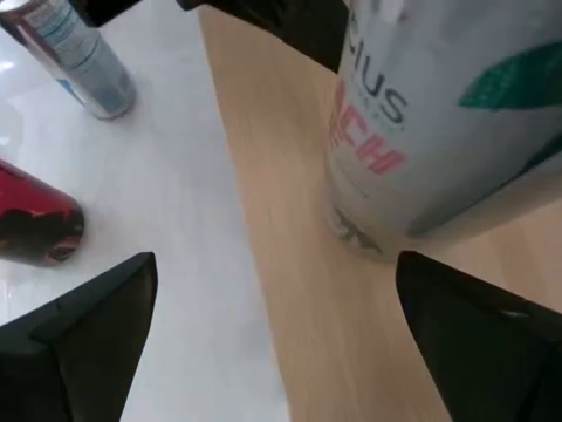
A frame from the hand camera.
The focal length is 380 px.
Compare the depth of point (530, 217) and point (28, 269); which is closer to the camera? Point (530, 217) is closer to the camera.
i need the depth for point (141, 164) Looks like 0.327 m.
I'm trying to figure out if point (289, 169) or point (393, 382) is closer to the camera. Which? Point (393, 382) is closest.
How far off is point (409, 127) from whoever took this picture? About 0.076 m.
Range to point (529, 168)? Depth: 0.072 m.
Can you measure point (28, 269) to point (409, 127)? About 0.340 m, straight-line.
Point (289, 169) and point (141, 164): distance? Close to 0.207 m.
